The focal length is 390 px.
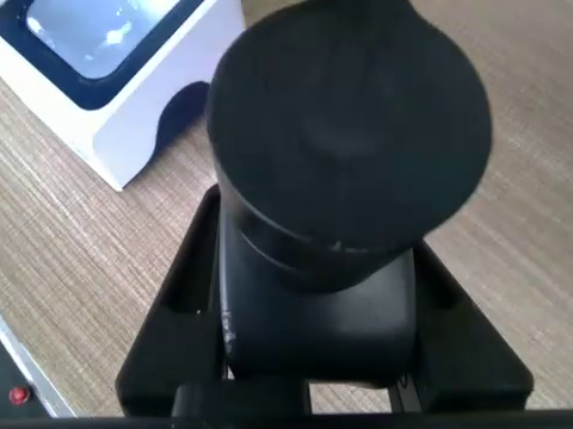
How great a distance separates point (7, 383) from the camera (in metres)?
0.651

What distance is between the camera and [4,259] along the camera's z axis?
0.661ft

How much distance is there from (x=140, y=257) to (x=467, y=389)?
17.0 centimetres

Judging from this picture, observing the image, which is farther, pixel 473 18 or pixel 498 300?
pixel 473 18

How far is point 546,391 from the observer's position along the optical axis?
0.183m

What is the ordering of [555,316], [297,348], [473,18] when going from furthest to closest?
[473,18]
[555,316]
[297,348]

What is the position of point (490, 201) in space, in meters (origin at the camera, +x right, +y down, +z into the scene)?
(0.106, -0.007, 0.211)

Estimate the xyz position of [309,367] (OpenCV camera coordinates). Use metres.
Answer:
(0.004, 0.028, 0.073)

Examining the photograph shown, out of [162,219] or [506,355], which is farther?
[162,219]

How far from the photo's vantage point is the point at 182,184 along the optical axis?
8.38 inches

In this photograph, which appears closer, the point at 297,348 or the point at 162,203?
the point at 297,348

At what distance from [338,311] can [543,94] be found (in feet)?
0.740

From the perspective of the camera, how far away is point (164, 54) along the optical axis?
6.55 inches

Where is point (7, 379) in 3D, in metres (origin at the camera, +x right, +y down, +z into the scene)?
(-0.492, 0.293, 0.653)

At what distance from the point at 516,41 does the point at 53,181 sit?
0.285 meters

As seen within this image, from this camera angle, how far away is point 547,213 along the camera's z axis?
209 mm

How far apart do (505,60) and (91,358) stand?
0.282 meters

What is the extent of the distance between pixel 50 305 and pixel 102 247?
0.039 meters

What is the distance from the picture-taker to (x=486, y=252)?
20.3 cm

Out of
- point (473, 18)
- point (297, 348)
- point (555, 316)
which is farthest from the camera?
point (473, 18)

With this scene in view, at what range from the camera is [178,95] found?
0.613 feet

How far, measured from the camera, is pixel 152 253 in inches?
7.93

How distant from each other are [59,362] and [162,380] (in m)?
0.153
